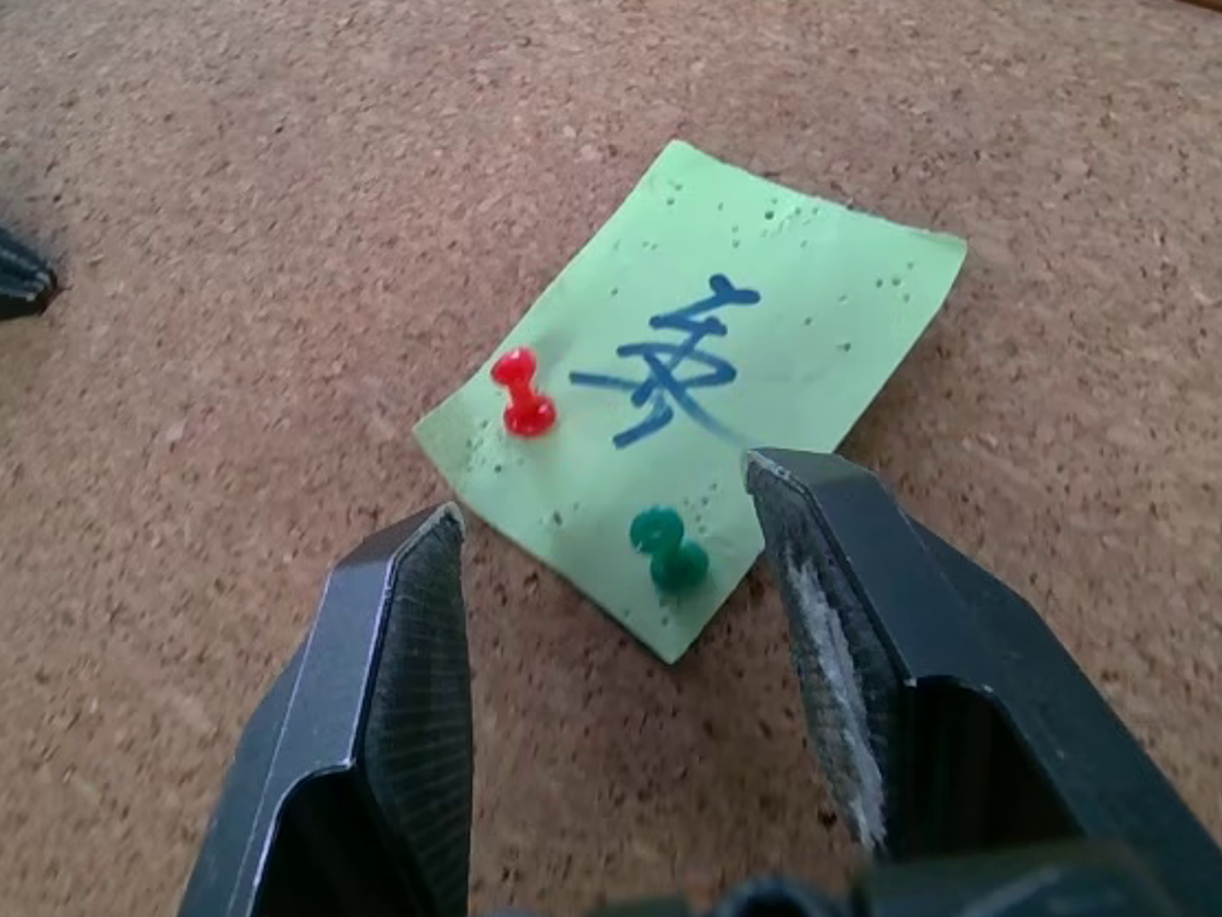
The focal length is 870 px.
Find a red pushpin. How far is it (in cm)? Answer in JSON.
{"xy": [524, 394], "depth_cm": 13.2}
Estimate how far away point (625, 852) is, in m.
0.106
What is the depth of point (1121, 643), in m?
0.108
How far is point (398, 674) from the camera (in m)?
0.078
